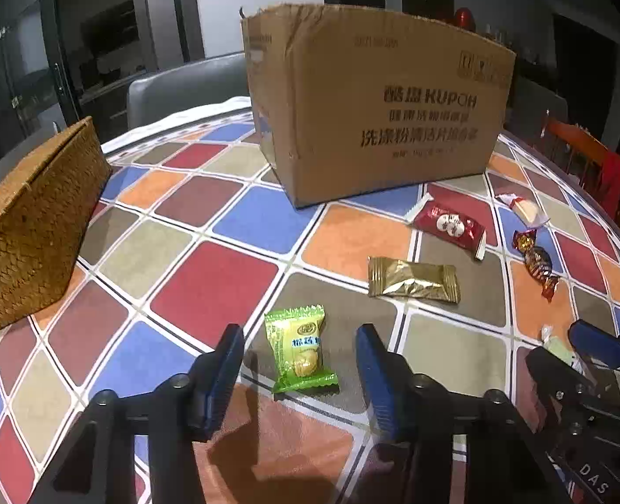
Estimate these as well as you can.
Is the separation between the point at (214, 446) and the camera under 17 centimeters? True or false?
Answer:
true
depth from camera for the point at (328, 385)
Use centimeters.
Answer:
11.9 centimeters
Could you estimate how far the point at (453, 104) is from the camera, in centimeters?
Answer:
17.7 centimeters
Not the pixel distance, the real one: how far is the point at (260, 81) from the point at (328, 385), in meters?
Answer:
0.224 meters
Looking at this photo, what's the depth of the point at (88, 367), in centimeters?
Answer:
11.6 centimeters
